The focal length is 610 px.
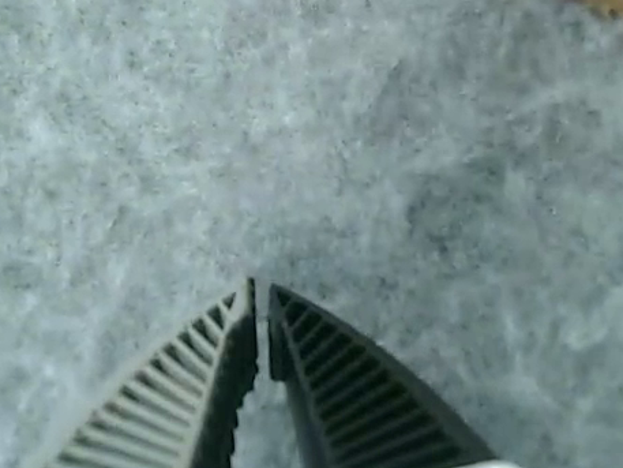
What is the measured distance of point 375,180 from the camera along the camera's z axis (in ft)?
0.50

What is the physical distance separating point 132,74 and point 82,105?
1.5 centimetres

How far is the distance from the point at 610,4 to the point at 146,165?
124 millimetres

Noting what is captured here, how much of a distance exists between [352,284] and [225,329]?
0.05 metres

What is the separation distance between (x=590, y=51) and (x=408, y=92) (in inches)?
1.91

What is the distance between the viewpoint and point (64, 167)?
0.15 meters

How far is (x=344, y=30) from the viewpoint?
0.519ft

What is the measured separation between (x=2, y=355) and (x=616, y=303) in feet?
0.48

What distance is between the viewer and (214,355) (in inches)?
4.07

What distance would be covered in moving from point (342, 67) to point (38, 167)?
80 millimetres

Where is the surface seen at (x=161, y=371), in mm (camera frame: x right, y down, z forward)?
(-24, 22, 101)

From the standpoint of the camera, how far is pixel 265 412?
0.14 m

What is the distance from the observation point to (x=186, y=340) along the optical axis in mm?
110

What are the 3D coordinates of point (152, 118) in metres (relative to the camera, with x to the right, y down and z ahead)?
(-0.040, -0.029, 0.155)

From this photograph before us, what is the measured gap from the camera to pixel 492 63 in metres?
0.16

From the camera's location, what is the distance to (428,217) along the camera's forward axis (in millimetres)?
151

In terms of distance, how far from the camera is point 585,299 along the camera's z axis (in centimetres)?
14.8

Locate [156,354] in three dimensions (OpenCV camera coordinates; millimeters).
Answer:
(-26, 20, 104)
